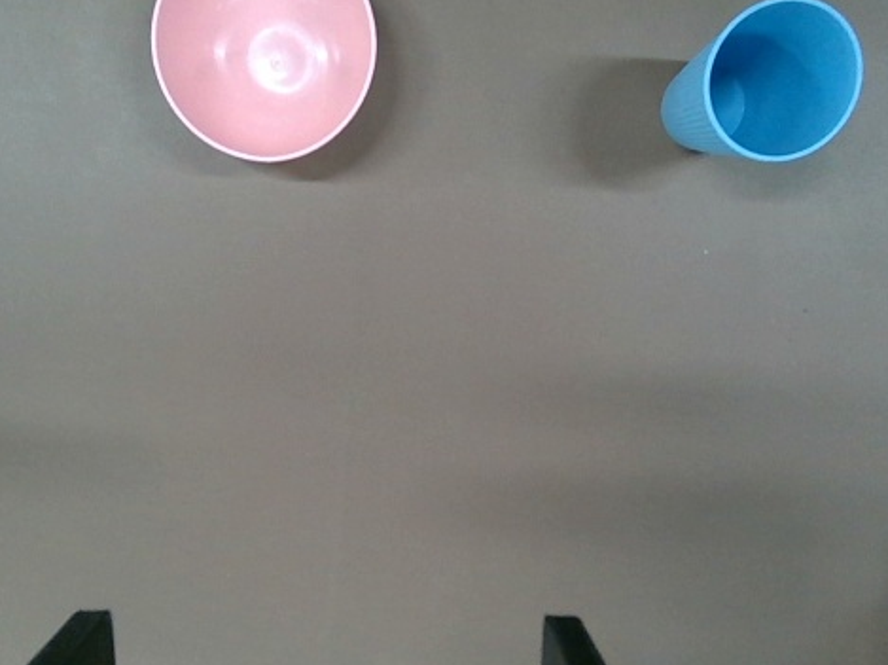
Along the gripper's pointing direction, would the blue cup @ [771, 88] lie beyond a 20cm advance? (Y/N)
Y
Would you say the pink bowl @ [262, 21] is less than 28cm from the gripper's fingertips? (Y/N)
N
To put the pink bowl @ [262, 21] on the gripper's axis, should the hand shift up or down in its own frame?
You'd move up.
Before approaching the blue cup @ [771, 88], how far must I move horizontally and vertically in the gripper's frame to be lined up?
It's 254mm to the right and 196mm up in the gripper's frame.
